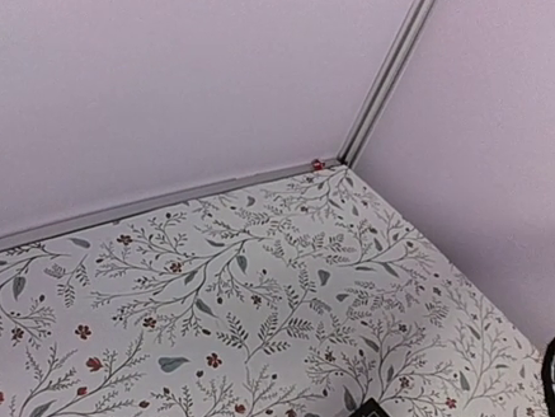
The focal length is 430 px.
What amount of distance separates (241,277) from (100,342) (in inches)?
7.89

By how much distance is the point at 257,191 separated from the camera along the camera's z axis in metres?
0.693

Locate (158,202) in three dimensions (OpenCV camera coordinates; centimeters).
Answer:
(-16.8, -0.9, 59.5)

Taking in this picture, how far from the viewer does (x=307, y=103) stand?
2.380 ft

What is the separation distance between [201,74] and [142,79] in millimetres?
82

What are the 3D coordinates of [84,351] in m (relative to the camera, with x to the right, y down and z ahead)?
(-0.194, 0.142, 0.389)

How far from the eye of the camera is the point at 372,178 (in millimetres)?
898

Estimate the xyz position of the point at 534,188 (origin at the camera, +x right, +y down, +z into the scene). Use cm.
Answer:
(43.6, -3.9, 65.1)

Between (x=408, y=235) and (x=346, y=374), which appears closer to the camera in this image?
(x=346, y=374)

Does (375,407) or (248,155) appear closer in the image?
(375,407)

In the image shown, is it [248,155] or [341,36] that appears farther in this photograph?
[248,155]

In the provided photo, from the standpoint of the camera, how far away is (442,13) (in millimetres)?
702

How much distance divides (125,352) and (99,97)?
0.924ft

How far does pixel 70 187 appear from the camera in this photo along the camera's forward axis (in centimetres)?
50.4

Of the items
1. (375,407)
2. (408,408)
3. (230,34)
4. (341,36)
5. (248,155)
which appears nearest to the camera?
(375,407)

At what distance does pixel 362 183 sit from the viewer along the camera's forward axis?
834 mm

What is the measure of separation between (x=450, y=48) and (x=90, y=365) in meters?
0.743

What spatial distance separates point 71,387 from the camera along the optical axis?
355 mm

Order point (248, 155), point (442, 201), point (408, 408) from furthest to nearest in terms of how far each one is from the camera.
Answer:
point (442, 201), point (248, 155), point (408, 408)

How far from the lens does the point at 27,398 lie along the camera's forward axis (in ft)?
1.074

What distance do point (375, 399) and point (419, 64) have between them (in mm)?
599

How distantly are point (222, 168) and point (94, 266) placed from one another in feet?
0.939

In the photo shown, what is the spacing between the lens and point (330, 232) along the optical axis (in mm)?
678
